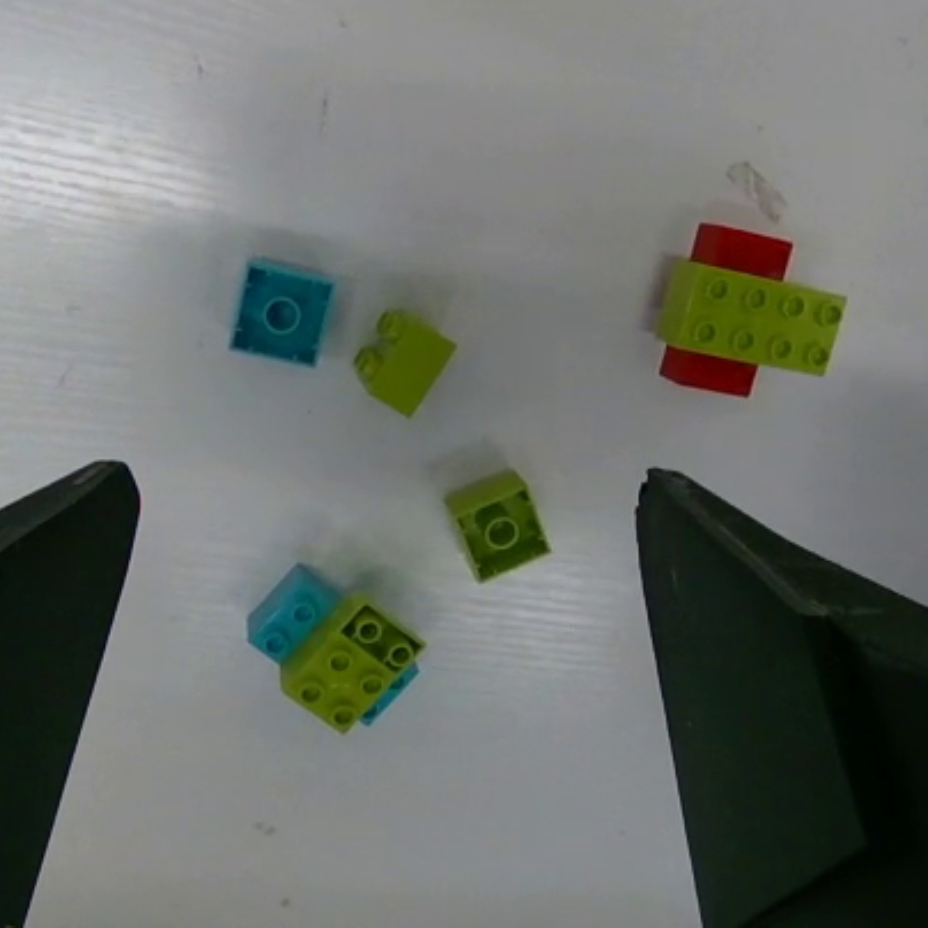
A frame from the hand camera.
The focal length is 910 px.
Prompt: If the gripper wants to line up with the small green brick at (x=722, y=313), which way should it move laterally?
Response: Right

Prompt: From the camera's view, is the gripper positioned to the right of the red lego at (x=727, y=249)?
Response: No

